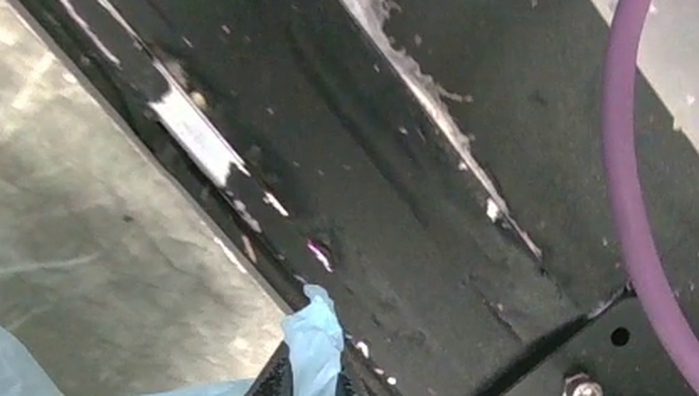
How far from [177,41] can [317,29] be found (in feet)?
0.13

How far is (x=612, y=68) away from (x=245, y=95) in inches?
4.20

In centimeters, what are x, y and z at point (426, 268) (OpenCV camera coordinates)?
(2.4, 2.2, 22.1)

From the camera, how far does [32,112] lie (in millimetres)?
206

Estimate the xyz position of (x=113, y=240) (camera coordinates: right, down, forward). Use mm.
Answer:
(-69, 12, 212)

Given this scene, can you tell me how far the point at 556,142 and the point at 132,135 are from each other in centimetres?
12.3

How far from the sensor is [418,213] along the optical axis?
21.8cm

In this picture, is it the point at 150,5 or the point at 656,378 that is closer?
the point at 150,5

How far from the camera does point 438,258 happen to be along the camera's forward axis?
22.0cm

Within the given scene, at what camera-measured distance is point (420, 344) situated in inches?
8.79

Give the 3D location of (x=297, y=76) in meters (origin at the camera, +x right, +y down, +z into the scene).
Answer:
(-0.015, -0.034, 0.211)

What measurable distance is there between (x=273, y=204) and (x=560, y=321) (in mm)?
96

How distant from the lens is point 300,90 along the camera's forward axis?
211 mm

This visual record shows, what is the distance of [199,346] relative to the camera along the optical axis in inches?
8.57

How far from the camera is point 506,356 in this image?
8.92 inches

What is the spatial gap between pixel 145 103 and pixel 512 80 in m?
0.10

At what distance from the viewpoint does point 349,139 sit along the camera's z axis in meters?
0.21

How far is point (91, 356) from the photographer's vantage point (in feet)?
0.70

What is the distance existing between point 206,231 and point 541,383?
0.11 metres
